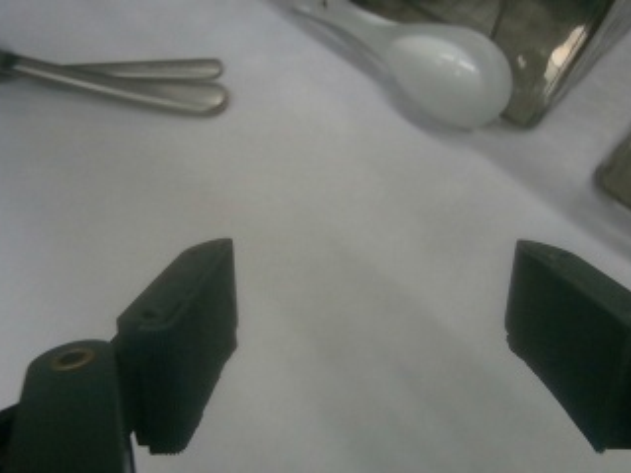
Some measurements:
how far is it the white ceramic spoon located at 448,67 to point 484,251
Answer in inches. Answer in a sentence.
Taking depth into account, the white ceramic spoon located at 448,67 and point 484,251 are 3.2 inches apart.
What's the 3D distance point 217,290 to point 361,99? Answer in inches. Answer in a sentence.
Point 217,290 and point 361,99 sit about 6.2 inches from each other.
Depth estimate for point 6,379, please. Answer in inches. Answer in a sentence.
Seen from the camera, point 6,379 lies at a depth of 6.6 inches.
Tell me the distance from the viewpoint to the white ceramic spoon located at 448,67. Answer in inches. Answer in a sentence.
The white ceramic spoon located at 448,67 is at a depth of 7.3 inches.
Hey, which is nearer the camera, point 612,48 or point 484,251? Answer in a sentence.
When point 612,48 and point 484,251 are compared by distance to the camera, the closer is point 484,251.
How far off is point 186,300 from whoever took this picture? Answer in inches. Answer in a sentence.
Point 186,300 lies at roughly 2.9 inches from the camera.
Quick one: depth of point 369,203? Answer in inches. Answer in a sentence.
Looking through the camera, point 369,203 is about 7.5 inches away.
